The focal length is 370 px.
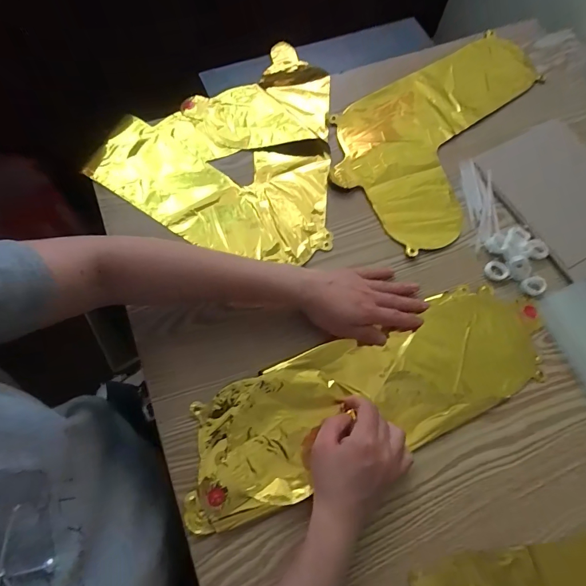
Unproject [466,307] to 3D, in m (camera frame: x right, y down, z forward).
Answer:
(0.207, 0.017, 0.446)

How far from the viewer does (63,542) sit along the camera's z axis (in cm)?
23.5

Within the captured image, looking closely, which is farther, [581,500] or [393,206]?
[393,206]

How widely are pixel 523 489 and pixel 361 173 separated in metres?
0.409

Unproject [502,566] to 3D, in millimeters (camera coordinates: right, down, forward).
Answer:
(197, 257, 350)

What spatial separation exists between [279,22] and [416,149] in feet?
2.488

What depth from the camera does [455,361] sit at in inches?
16.48

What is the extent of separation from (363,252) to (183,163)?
273 mm

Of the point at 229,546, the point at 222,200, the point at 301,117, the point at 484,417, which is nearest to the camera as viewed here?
the point at 229,546

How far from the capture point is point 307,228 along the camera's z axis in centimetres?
47.5

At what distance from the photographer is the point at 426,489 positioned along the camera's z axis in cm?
37.3

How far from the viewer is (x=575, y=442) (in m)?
0.397

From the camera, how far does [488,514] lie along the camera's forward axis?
36.5cm

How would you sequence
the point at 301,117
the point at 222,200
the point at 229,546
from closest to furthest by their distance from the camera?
the point at 229,546 < the point at 222,200 < the point at 301,117

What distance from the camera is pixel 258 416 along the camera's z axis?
383 mm

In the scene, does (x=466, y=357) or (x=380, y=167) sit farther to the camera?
(x=380, y=167)

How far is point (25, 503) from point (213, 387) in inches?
7.62

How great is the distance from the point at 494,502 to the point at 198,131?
57.4 centimetres

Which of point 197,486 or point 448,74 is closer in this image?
point 197,486

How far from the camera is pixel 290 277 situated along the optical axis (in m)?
0.386

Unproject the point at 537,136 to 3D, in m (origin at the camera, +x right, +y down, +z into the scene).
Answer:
(0.363, -0.232, 0.553)

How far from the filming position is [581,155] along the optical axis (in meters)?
0.546

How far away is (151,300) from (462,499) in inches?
14.47
